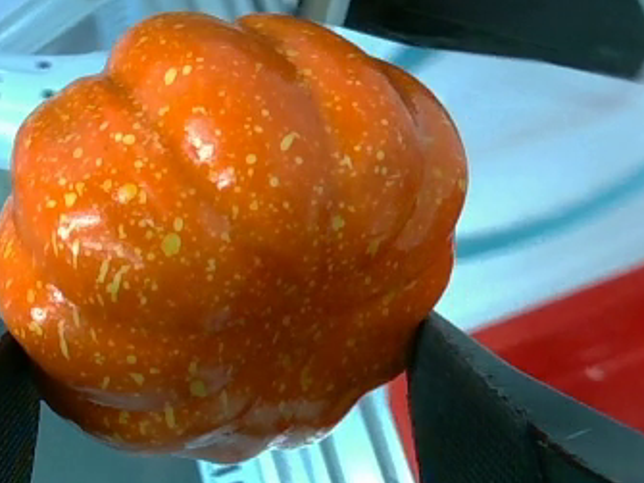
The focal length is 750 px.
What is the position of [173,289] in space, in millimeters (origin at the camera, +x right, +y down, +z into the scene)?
(-21, 6, 102)

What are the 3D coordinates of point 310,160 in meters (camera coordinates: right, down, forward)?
(-0.002, -0.012, 0.107)

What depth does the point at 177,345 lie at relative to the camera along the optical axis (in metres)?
0.109

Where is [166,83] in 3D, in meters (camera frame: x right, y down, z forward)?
(-0.023, -0.024, 0.107)

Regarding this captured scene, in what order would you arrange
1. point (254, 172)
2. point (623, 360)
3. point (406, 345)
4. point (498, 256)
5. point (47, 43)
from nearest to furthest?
point (254, 172) < point (406, 345) < point (623, 360) < point (498, 256) < point (47, 43)

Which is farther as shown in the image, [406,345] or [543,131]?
[543,131]

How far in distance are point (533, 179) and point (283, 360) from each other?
360 millimetres

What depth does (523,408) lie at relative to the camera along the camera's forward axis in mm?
94

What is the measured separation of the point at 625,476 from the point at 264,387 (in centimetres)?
6.4

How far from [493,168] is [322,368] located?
1.175ft

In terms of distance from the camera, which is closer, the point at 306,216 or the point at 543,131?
the point at 306,216

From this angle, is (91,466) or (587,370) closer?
(587,370)

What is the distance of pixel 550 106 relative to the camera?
46.4cm

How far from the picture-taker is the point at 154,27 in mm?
114

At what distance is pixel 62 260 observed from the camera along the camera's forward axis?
103 millimetres

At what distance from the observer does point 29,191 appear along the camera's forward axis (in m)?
0.107

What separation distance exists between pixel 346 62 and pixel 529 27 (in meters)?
0.112

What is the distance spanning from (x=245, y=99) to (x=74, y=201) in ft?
0.093

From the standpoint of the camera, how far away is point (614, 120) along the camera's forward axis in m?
0.447

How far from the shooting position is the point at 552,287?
1.413 feet

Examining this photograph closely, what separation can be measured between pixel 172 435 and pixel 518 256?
0.350 m

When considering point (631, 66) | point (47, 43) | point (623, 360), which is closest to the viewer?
point (631, 66)

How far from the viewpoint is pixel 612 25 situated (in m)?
0.213
